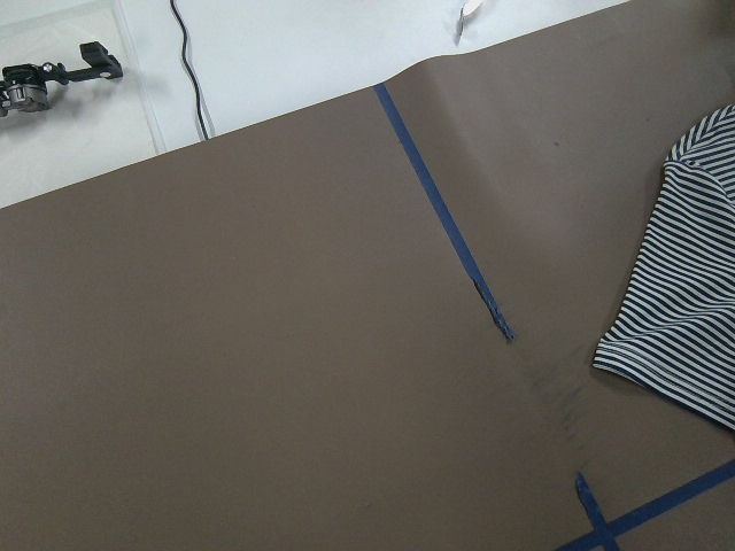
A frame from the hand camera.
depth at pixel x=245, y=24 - 62.1 cm
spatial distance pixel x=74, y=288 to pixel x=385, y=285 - 24.3 cm
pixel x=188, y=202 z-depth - 44.2 cm
